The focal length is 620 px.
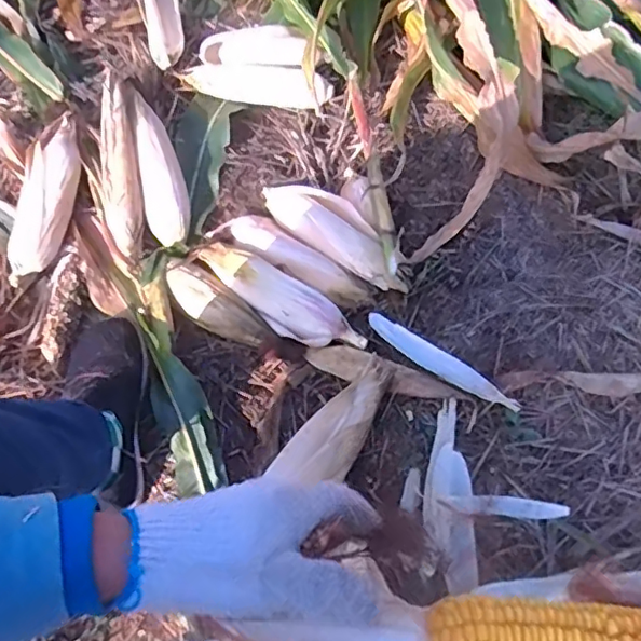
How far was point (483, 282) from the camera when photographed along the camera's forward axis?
2.887 feet

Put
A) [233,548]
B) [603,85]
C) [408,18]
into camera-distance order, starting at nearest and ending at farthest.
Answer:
[233,548], [603,85], [408,18]

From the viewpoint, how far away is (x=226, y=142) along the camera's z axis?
0.968m

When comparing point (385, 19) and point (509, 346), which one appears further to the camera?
point (385, 19)

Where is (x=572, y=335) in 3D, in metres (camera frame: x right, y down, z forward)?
(0.350, 0.020, 0.860)

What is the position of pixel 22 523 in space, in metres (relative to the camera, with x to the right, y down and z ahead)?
(-0.140, 0.096, 0.291)

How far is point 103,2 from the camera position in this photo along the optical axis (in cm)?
107.0

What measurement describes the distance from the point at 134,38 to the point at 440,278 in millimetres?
655

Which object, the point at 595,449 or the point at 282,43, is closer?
the point at 595,449

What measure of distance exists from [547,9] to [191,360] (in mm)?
782

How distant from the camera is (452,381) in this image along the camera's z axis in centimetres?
81.4

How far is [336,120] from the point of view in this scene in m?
1.016

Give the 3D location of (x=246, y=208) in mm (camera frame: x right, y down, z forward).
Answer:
(-112, -169, 934)

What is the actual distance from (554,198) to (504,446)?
0.426 m

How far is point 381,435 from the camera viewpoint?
0.798 m

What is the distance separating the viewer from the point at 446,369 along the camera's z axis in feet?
2.691

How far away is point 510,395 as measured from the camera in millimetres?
810

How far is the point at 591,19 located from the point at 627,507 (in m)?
0.763

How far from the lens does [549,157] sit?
3.163 feet

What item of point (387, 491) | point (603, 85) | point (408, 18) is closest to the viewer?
point (387, 491)

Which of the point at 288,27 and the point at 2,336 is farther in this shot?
the point at 288,27

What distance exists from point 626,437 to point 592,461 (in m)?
0.061

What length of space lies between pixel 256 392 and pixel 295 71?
1.815 feet
